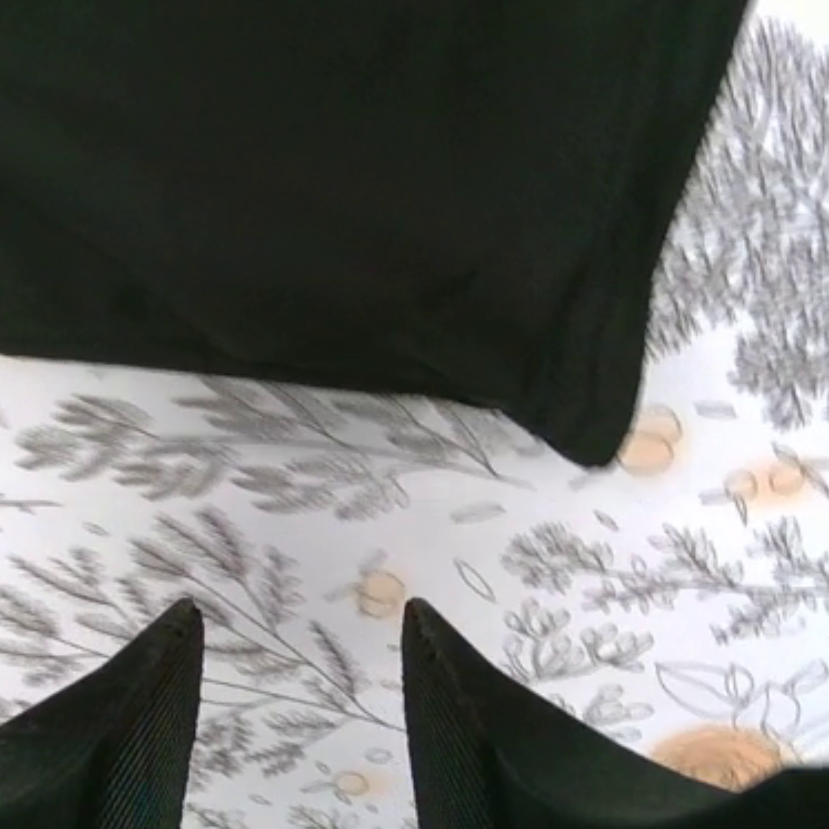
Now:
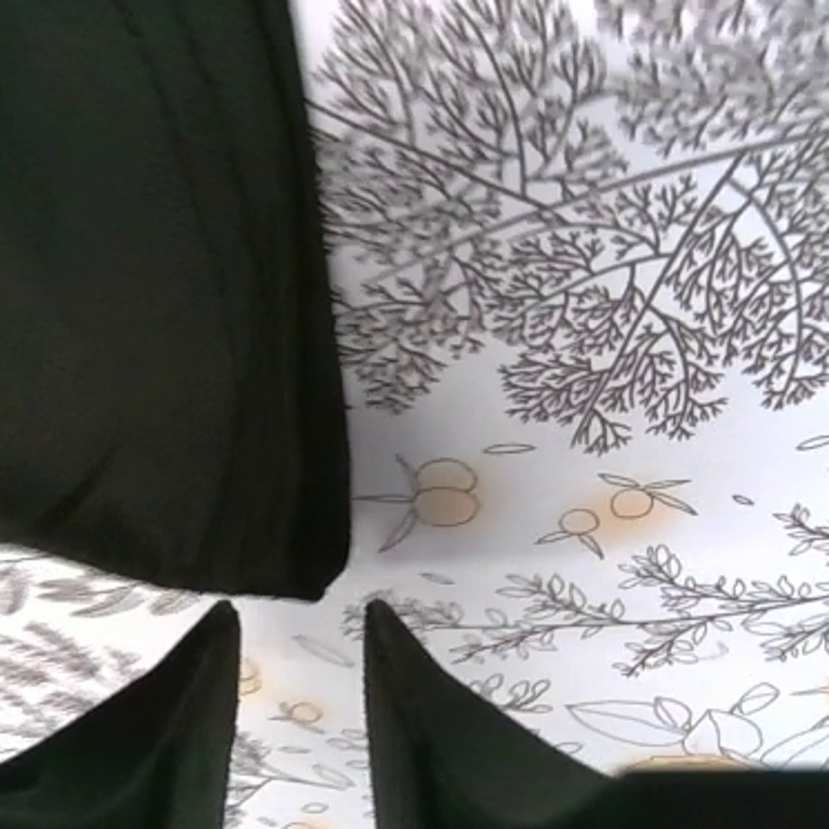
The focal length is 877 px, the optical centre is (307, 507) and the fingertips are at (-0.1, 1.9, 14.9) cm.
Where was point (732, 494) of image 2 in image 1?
out of view
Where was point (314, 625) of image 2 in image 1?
[476, 550]
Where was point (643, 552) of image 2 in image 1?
[777, 522]
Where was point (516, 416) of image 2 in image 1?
[735, 386]
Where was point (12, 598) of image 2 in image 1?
[202, 480]
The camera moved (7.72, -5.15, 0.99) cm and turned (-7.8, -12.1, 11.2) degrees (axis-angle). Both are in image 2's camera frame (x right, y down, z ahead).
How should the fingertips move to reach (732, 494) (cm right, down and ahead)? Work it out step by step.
In image 1: out of view, so can't triangulate
Depth ≈ 13.9 cm
Right of the camera = (x − centre x) × depth ÷ focal length = (732 − 307) × 13.9 ÷ 877 = 6.7 cm
Down from the camera = (y − centre y) × depth ÷ focal length = (494 − 507) × 13.9 ÷ 877 = -0.2 cm
From the fingertips = (right, down, depth) − fingertips = (6.7, -0.2, 13.9) − (-0.1, 1.9, 14.9) = (6.8, -2.1, -1.0) cm
If I closed now, would that point be between the fingertips? no
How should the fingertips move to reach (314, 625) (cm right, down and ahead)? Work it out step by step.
In image 1: (476, 550)
Lens distortion: small
With the camera's turn undone = (476, 550) rotated by (7.8, 12.1, -11.2) degrees = (673, 374)
Parallax in x = 673 − 314 = 359 px
Pixels from centre = 673 − 307 = 366 px
Depth = (focal length × move right − pixels from centre × move ahead) ÷ parallax = (877 × 7.72 − 366 × 0.99) ÷ 359 = (6770.44 − 362.34) ÷ 359 = 6408.1 ÷ 359 = 17.8 cm
Right of the camera = (x − centre x) × depth ÷ focal length = (314 − 307) × 17.8 ÷ 877 = 0.1 cm
Down from the camera = (y − centre y) × depth ÷ focal length = (625 − 507) × 17.8 ÷ 877 = 2.4 cm
From the fingertips = (right, down, depth) − fingertips = (0.1, 2.4, 17.8) − (-0.1, 1.9, 14.9) = (0.2, 0.5, 2.9) cm
If I closed now, would that point be between the fingertips? no
